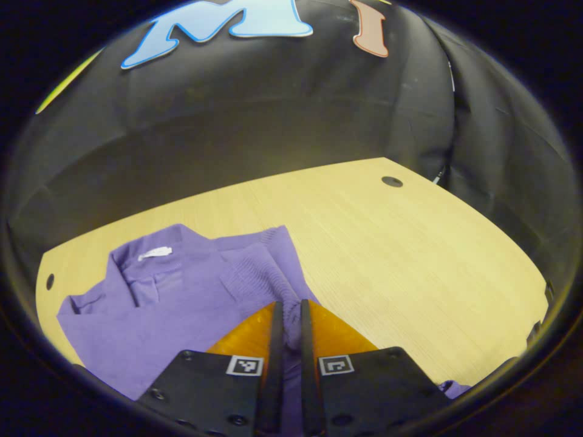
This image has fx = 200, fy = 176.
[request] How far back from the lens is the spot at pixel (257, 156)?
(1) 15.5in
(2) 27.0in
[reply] (1)
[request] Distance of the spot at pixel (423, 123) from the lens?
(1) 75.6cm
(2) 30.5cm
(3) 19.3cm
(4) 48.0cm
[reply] (4)
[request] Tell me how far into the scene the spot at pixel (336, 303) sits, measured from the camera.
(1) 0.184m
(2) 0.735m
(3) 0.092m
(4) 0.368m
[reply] (1)
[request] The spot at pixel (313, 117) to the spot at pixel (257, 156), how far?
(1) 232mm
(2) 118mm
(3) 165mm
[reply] (3)
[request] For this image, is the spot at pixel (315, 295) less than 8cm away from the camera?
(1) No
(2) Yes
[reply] (1)
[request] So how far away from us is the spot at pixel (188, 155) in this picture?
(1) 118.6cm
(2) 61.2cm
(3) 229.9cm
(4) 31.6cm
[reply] (4)
